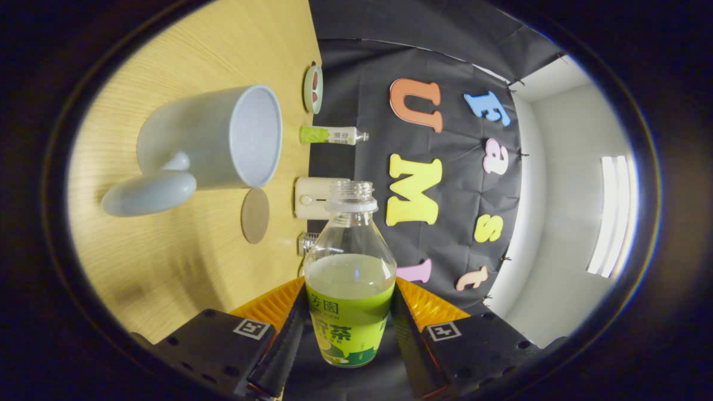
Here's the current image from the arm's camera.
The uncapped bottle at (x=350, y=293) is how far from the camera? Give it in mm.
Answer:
95 millimetres.
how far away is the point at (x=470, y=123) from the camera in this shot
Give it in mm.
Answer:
822 millimetres.
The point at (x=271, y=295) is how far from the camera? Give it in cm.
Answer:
9.9 centimetres.
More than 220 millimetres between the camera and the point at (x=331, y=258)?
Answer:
No.
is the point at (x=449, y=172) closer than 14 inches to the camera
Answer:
No.
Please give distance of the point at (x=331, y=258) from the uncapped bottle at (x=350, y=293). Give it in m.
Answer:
0.026 metres.
